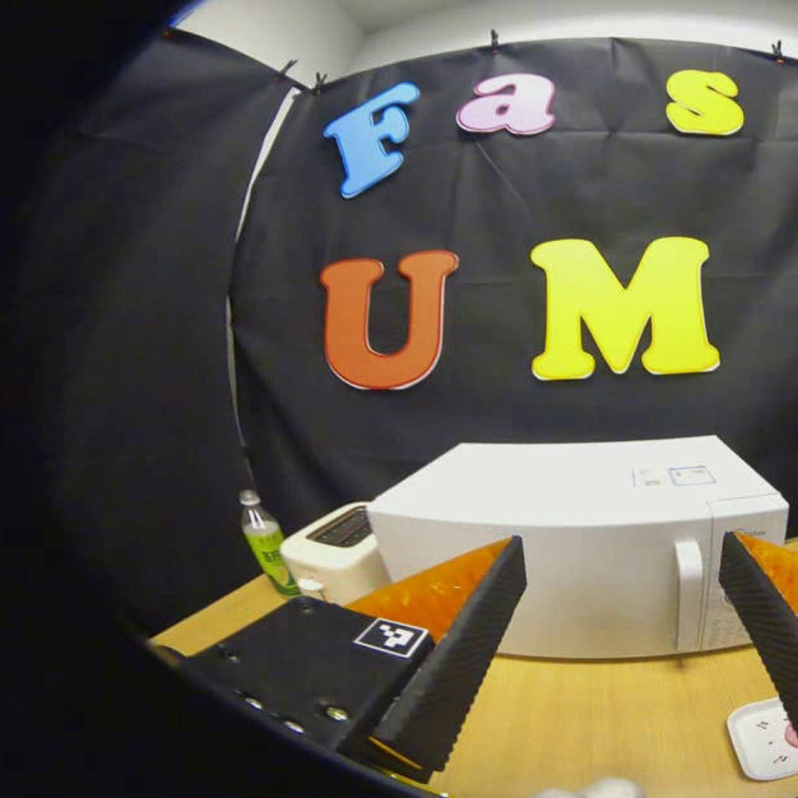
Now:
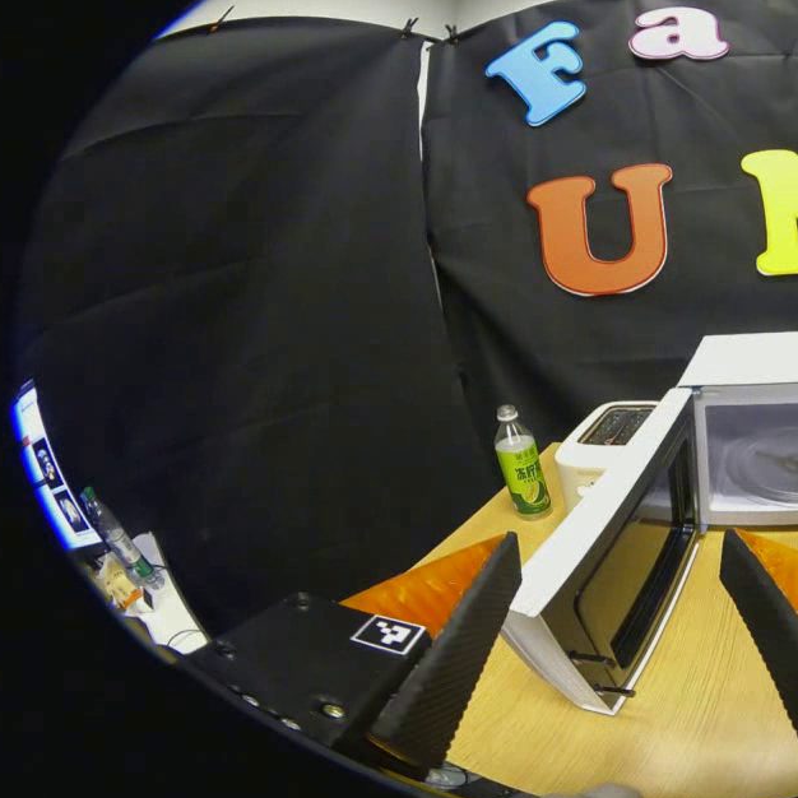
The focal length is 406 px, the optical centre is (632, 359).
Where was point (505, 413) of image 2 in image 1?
[247, 498]
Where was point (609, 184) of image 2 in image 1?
[396, 270]
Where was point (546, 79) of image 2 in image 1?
[371, 147]
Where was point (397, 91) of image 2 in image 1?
[245, 140]
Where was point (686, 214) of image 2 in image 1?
[468, 308]
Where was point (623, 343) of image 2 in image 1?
[394, 441]
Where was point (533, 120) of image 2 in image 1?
[346, 191]
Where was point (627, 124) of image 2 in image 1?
[429, 204]
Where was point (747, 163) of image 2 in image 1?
[537, 255]
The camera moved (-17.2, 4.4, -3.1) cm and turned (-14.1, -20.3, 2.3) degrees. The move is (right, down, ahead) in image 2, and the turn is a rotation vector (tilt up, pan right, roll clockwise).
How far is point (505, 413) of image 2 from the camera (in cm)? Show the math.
Same point in image 1: (247, 498)
Lens distortion: too large to triangulate
Estimated depth ~ 54.5 cm
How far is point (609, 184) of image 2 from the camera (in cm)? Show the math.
Same point in image 1: (396, 270)
Lens distortion: too large to triangulate
Estimated depth ~ 76.4 cm
